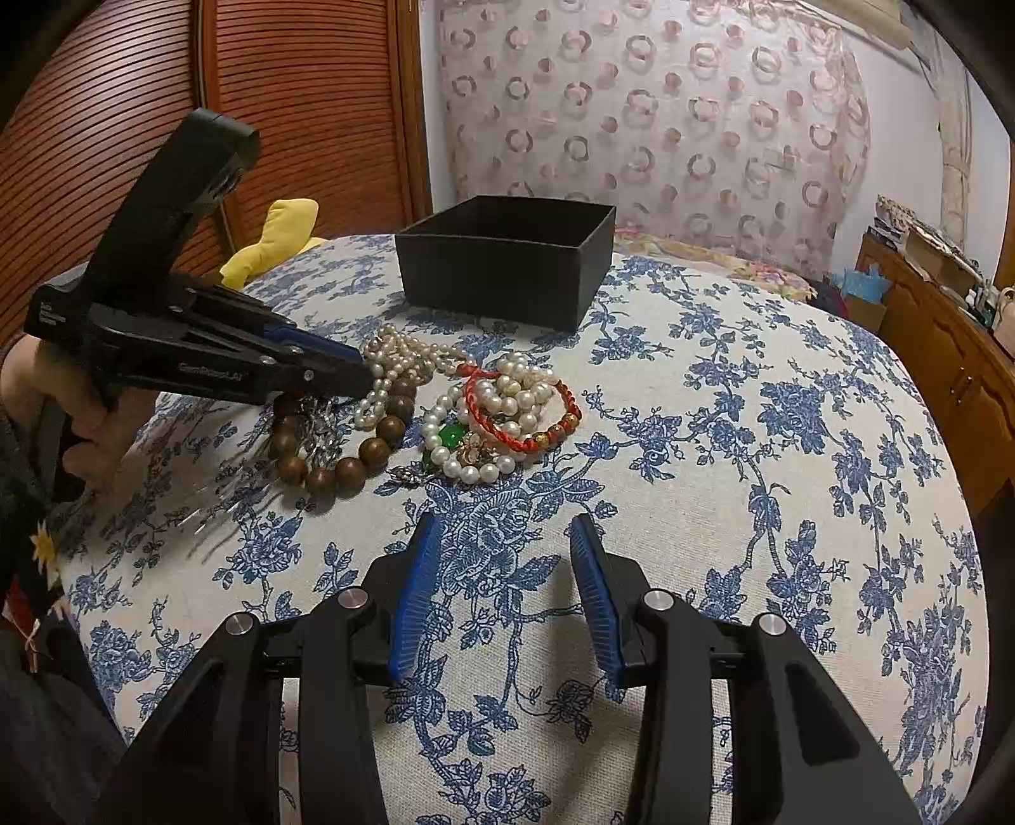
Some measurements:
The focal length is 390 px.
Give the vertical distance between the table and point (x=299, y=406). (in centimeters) approximately 1.8 cm
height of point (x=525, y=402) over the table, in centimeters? approximately 1.6 cm
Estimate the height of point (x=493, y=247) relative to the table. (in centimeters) approximately 5.1 cm
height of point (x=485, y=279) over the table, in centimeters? approximately 2.9 cm
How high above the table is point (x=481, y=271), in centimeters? approximately 3.4 cm
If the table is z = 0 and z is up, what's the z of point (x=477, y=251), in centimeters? approximately 4.8 cm
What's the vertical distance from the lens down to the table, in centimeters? approximately 12.8 cm
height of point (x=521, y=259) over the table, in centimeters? approximately 4.5 cm
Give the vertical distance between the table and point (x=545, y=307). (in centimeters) approximately 1.5 cm
